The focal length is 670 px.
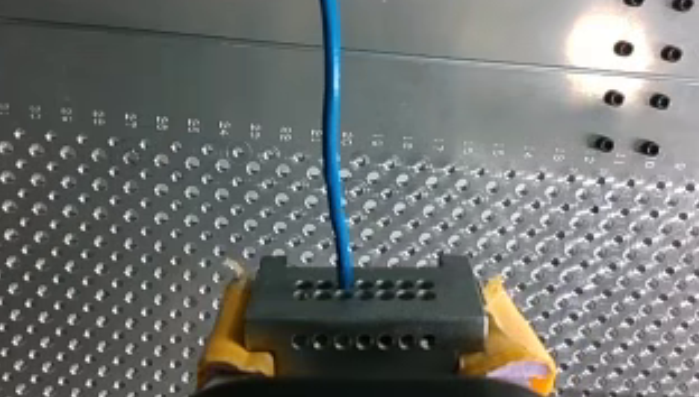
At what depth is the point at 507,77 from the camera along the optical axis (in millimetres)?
429

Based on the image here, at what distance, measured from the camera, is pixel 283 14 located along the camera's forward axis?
418mm

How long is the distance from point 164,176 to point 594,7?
293mm

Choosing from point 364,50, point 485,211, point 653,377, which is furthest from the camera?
point 653,377

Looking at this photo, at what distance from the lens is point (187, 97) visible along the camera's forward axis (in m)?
0.433

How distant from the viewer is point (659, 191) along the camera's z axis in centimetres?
45.1

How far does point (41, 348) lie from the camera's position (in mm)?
484

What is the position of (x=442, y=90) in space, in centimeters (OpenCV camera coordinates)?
(5.9, -6.9, 43.1)

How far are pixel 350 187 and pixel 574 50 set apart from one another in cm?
16.6

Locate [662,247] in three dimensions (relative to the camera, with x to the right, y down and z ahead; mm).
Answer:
(214, 34, 462)

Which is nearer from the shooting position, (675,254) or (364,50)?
(364,50)

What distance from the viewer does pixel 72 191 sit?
1.478 feet

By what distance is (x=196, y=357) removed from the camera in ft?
1.598

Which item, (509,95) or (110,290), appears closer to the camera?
(509,95)

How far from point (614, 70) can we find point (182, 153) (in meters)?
0.282

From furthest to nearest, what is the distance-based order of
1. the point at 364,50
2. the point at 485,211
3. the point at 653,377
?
the point at 653,377 → the point at 485,211 → the point at 364,50

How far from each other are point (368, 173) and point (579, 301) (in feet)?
0.576

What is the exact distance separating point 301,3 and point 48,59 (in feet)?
0.533

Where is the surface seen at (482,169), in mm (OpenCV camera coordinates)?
(89, -19, 449)

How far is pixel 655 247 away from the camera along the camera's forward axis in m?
0.462

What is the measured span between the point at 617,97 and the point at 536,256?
11.7cm

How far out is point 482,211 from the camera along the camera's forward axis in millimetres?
455

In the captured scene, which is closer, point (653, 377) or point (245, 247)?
point (245, 247)
